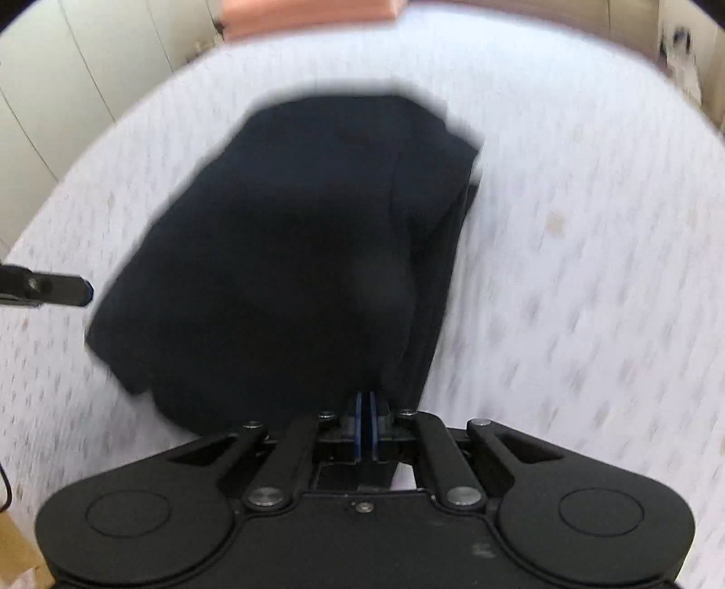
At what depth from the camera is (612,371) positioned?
20.9 centimetres

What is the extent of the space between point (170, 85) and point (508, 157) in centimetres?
89.1

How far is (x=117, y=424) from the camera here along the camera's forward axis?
0.204 m

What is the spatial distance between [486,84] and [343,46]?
0.388 meters

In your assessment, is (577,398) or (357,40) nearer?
(577,398)

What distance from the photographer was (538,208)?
29.5cm

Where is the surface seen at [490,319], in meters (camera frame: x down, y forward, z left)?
(0.002, 0.241, -0.092)

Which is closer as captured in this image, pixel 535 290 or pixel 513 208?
pixel 535 290

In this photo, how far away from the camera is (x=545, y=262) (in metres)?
0.262

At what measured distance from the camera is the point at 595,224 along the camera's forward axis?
0.928 ft

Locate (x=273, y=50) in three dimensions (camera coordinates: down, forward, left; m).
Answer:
(-0.691, 0.648, 0.245)

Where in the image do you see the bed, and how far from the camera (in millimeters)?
(589, 272), 254 millimeters

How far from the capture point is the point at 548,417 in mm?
201

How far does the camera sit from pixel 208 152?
39.5 cm

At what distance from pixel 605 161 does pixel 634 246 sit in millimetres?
160

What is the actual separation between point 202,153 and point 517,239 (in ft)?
1.387

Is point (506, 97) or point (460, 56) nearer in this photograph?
point (506, 97)

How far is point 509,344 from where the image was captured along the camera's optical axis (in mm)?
229
